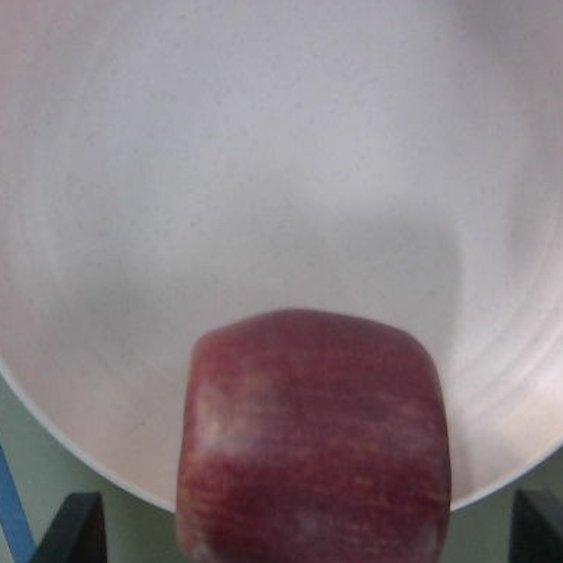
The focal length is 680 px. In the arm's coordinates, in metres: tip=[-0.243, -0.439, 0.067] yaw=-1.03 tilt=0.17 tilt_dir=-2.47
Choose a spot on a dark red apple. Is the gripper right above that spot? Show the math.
Dark red apple: at (311, 502)
Going straight down, the gripper lands at: (306, 506)
Error right in the image: about 0.000 m
Error up in the image: about 0.008 m
Image right, in the arm's axes = (cos(yaw), sin(yaw)) = (cos(-1.03), sin(-1.03)) = (0.515, -0.857)
Image up, in the arm's axes = (-sin(yaw), cos(yaw)) = (0.857, 0.515)
Move = error right * image right + error up * image up = 0.000 * (0.515, -0.857) + 0.008 * (0.857, 0.515) = (0.007, 0.004) m
New position = tip + move = (-0.243, -0.439) + (0.007, 0.004) = (-0.236, -0.435) m
Distance to move = sqrt(0.007^2 + 0.004^2) = 0.008 m
Lined up (within 0.02 m)? 0.008 < 0.02, so yes
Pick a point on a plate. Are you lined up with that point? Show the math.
Plate: at (472, 174)
Going straight down, the gripper lands at: (306, 506)
Error right in the image: about 0.052 m
Error up in the image: about 0.067 m
Image right, in the arm's axes = (cos(yaw), sin(yaw)) = (cos(-1.03), sin(-1.03)) = (0.515, -0.857)
Image up, in the arm's axes = (-sin(yaw), cos(yaw)) = (0.857, 0.515)
Move = error right * image right + error up * image up = 0.052 * (0.515, -0.857) + 0.067 * (0.857, 0.515) = (0.084, -0.010) m
New position = tip + move = (-0.243, -0.439) + (0.084, -0.010) = (-0.159, -0.449) m
Distance to move = sqrt(0.084^2 + (-0.010)^2) = 0.085 m
Lined up (within 0.02 m)? 0.085 >= 0.02, so no
